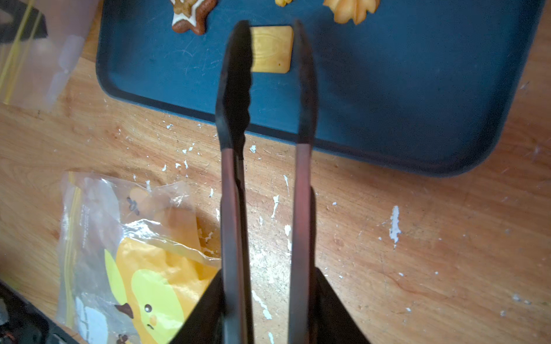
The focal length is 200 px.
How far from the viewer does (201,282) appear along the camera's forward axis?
0.558 ft

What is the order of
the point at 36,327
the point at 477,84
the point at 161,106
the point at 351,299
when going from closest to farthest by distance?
1. the point at 477,84
2. the point at 351,299
3. the point at 161,106
4. the point at 36,327

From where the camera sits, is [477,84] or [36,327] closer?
[477,84]

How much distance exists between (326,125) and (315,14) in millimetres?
91

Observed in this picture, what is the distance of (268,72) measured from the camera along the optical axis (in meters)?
0.18

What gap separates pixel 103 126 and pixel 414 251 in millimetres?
357

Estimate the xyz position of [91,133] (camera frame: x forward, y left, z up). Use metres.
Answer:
(0.244, 0.237, 0.046)

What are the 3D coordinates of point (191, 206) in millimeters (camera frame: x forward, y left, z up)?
(213, 92, -35)

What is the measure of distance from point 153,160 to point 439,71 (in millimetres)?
282

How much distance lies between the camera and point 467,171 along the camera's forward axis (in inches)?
6.10

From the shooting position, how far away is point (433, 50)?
0.15m

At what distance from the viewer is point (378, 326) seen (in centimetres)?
17.6

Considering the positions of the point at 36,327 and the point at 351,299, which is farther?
the point at 36,327

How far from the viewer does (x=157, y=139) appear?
0.22m

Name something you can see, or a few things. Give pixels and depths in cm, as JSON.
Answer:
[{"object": "square cookie", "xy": [271, 49], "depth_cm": 17.4}]

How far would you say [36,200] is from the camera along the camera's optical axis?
0.904 ft

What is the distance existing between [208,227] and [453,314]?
0.22 meters

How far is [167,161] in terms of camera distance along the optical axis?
0.718 feet
